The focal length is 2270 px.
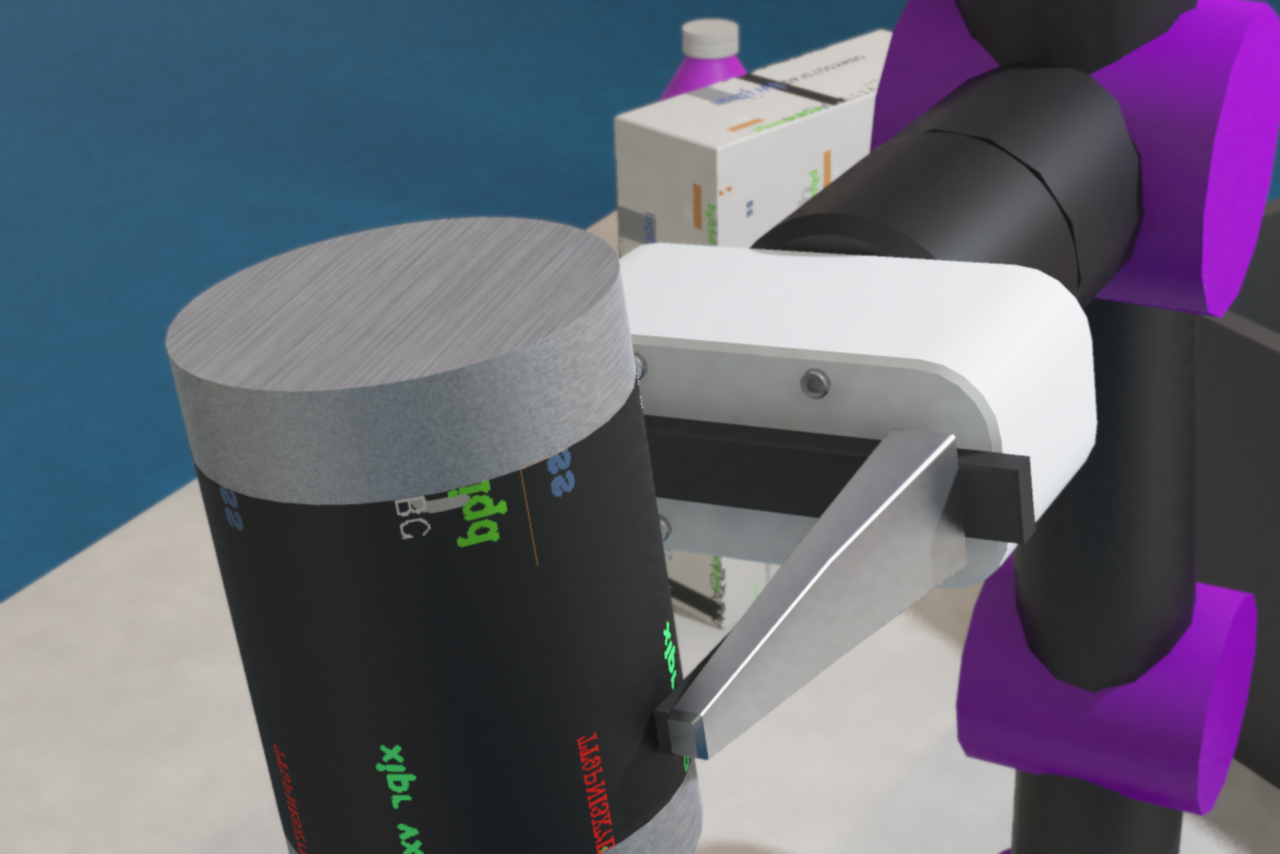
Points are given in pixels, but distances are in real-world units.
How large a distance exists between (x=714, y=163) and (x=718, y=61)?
0.371 m

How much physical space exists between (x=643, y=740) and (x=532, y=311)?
0.061 metres

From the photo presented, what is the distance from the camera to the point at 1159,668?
65.0cm

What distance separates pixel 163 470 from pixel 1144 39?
2278 mm

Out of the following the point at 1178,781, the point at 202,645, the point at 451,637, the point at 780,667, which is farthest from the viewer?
the point at 202,645

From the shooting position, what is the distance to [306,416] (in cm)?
26.8

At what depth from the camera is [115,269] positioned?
10.530ft

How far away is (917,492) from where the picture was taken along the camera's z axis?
339mm

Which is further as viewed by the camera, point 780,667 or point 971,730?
point 971,730

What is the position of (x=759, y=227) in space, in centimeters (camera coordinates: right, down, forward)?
(4.7, -7.8, 89.0)

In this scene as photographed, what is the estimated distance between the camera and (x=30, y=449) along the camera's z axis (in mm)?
2703

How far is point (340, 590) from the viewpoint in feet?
0.910

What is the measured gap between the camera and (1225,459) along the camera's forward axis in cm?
82.3

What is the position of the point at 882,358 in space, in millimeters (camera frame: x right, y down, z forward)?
(38, -11, 355)

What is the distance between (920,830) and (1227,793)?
11.7 cm

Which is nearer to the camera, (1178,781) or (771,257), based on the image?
(771,257)

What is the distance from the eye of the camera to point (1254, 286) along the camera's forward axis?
2.999ft

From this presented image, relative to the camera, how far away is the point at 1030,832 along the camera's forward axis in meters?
0.699

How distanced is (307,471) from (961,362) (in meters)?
0.122

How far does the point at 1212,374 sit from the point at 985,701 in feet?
0.676

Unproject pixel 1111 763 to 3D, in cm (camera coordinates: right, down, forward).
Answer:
(13.8, 9.8, 66.1)

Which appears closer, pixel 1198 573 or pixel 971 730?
pixel 971 730

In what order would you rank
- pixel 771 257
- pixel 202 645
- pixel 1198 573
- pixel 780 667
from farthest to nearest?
pixel 202 645 > pixel 1198 573 > pixel 771 257 > pixel 780 667
